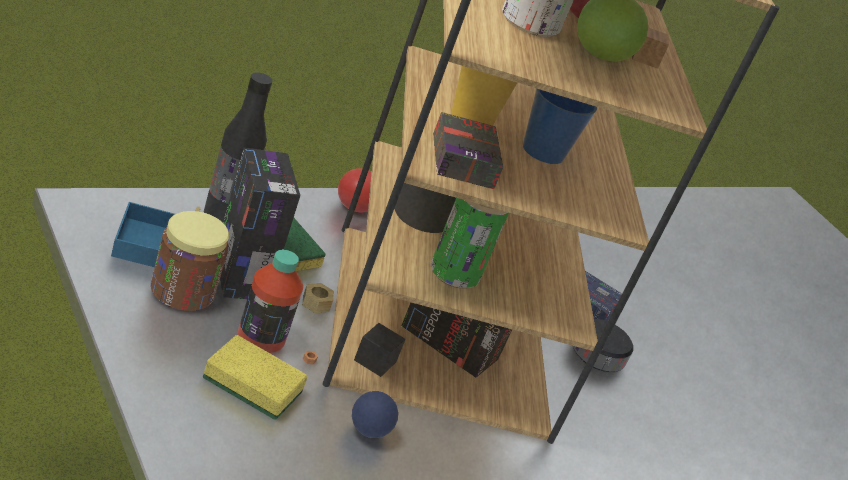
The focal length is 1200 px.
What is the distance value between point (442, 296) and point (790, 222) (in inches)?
44.19

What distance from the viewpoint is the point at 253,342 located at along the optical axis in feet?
4.98

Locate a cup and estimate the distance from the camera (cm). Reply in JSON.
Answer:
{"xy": [555, 126], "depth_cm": 144.9}

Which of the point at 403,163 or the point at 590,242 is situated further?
the point at 590,242

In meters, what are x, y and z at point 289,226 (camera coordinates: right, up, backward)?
(-0.174, 0.017, -1.546)

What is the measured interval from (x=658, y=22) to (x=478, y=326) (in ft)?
1.52

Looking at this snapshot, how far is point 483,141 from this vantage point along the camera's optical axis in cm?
140.5

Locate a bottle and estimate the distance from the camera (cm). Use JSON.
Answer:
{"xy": [272, 303], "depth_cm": 148.2}

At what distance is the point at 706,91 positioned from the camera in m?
4.59

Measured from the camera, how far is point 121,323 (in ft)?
4.87

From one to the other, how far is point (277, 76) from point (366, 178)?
5.944 ft

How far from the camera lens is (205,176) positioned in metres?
3.01

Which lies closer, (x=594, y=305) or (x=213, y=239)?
(x=213, y=239)

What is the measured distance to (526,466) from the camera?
1.51 meters

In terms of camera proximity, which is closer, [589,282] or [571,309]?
[571,309]

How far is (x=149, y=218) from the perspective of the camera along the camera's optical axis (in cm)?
166.1

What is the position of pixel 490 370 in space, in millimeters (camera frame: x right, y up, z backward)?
(91, -178, -1633)

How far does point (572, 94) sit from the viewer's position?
1287mm

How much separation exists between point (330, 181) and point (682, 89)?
73.40 inches
